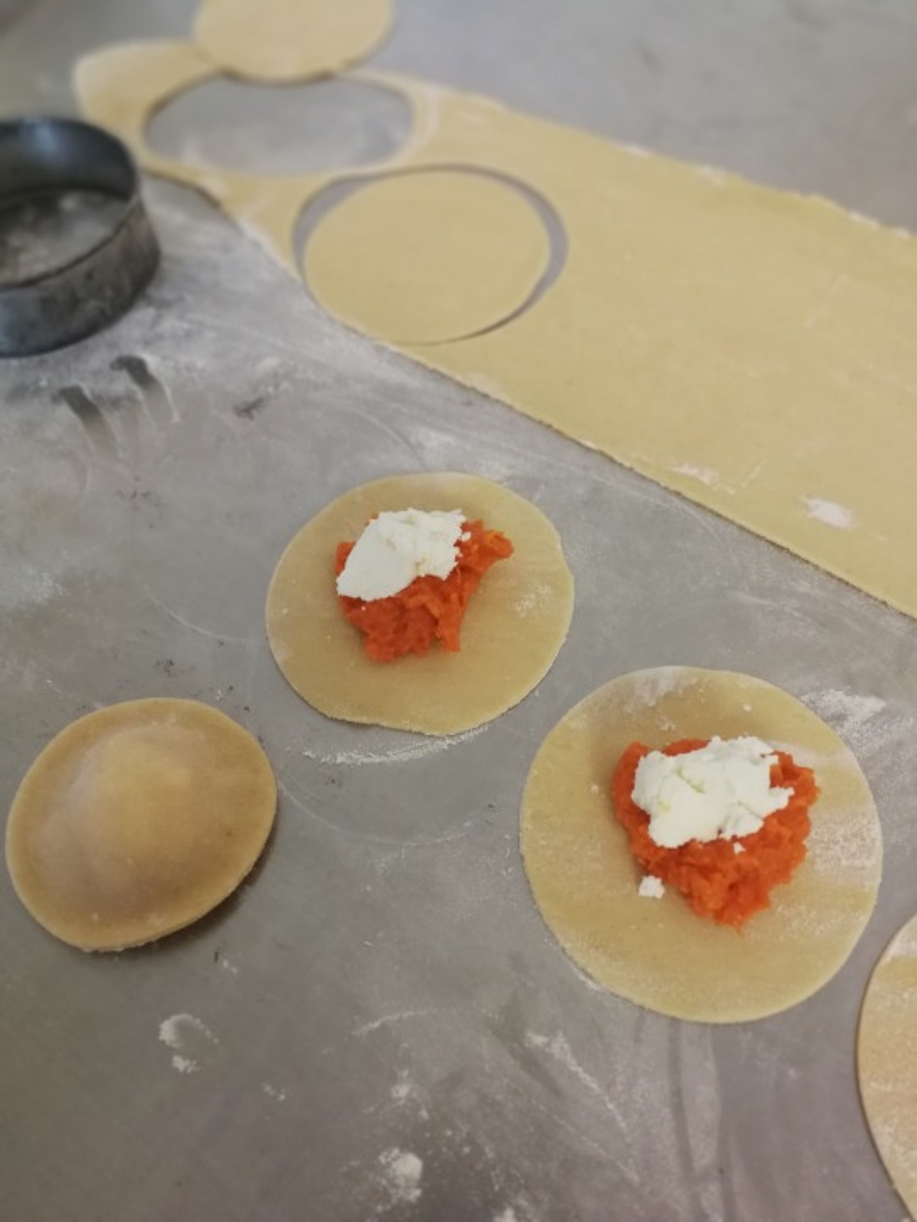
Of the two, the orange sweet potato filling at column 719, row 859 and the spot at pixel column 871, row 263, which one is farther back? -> The spot at pixel column 871, row 263
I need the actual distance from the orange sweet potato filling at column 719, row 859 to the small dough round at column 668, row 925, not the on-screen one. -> 2.2 centimetres
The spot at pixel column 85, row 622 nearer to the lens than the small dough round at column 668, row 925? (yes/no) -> No
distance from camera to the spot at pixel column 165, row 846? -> 40.8 centimetres
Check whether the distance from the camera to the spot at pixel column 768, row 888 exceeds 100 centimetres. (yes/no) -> No
